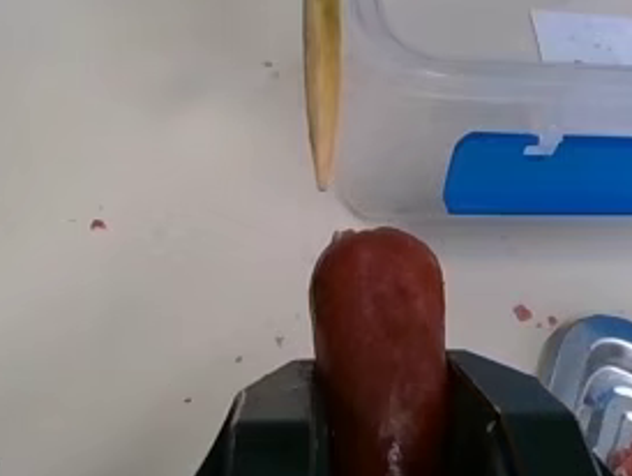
Tell which is farther away: point 356,398 or point 273,70.
Answer: point 273,70
What's the straight distance from point 404,294 over to point 356,398?
Answer: approx. 0.4 in
Determine the additional camera distance of point 261,77 over point 450,370.
Answer: approx. 6.8 in
Need depth of point 86,444 from the camera.
Answer: approx. 8.0 in
Tell me which of point 146,176 and point 404,294 is more distant from the lens.
Answer: point 146,176
What's the length of the vector from point 273,70 to point 86,444?
Answer: approx. 4.7 in
